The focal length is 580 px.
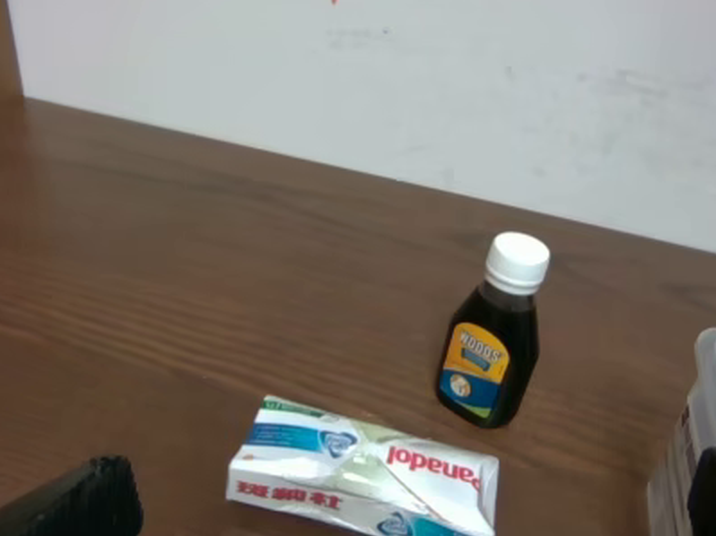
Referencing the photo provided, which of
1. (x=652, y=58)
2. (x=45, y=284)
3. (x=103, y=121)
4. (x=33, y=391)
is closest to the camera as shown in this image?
(x=33, y=391)

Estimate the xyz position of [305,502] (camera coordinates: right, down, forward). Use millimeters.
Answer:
(-23, 106, 264)

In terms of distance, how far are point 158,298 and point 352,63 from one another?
31.0cm

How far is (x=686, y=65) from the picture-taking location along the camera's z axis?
0.50 metres

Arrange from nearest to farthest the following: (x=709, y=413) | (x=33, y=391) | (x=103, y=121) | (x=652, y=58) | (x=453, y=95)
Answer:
(x=709, y=413), (x=33, y=391), (x=652, y=58), (x=453, y=95), (x=103, y=121)

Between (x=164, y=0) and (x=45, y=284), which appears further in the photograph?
(x=164, y=0)

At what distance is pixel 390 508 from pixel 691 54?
471mm

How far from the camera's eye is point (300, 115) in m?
0.62

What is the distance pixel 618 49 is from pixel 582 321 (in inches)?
10.03

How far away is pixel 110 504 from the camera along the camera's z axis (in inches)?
3.54

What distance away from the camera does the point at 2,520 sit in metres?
0.07

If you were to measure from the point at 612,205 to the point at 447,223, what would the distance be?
175 mm

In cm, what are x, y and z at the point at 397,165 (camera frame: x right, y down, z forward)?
(4.3, -10.9, 62.1)

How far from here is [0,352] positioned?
1.143ft

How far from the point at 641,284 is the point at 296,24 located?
0.41 metres

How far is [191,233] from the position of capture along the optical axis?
48.7 centimetres

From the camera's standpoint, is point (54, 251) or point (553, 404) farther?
point (54, 251)

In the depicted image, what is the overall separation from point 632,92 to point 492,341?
347mm

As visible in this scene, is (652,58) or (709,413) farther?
(652,58)

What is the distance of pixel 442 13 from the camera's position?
0.54 meters

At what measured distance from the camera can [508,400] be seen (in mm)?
324

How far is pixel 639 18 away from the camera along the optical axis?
49.1 cm

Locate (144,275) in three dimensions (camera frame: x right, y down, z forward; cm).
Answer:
(-15.2, 0.5, 43.1)
